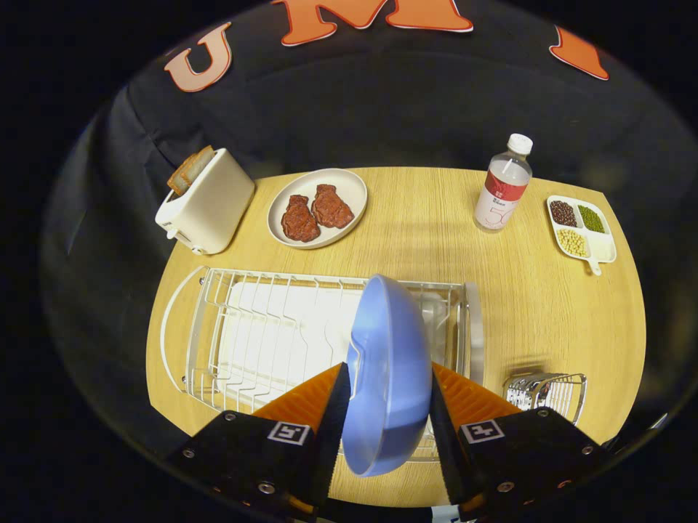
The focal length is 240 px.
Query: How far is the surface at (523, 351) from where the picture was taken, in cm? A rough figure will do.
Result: 24
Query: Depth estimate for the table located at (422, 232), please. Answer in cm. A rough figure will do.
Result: 37
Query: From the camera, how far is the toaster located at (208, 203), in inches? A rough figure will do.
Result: 15
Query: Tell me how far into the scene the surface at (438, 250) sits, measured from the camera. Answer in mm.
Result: 347
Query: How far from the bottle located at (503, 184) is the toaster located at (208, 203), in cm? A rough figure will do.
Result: 48
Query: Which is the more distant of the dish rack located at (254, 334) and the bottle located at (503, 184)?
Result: dish rack
